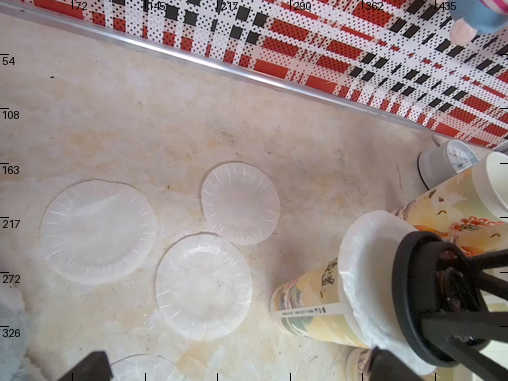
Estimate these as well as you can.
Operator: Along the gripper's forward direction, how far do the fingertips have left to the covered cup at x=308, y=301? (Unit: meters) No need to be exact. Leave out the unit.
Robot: 0.14
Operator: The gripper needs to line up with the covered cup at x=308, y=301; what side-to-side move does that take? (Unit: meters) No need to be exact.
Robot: 0.07 to the right
